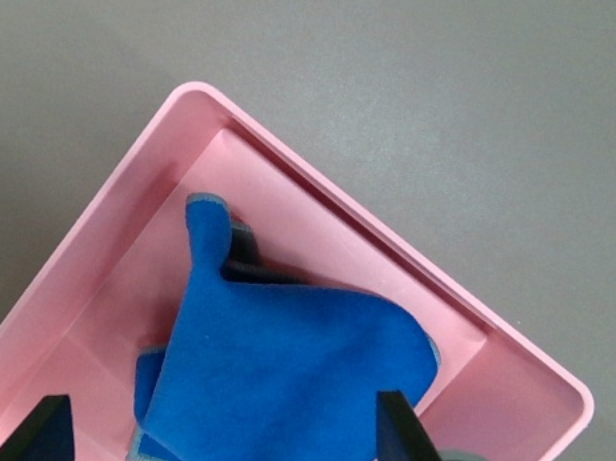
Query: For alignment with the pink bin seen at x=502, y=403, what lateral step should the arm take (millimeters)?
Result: right: 146
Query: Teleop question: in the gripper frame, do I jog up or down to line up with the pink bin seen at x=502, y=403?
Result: down
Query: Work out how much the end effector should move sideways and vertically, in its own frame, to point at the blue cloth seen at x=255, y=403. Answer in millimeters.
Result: right: 9 / down: 71
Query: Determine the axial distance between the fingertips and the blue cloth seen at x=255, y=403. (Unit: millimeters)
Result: 137
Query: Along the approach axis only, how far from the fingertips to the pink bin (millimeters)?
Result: 114
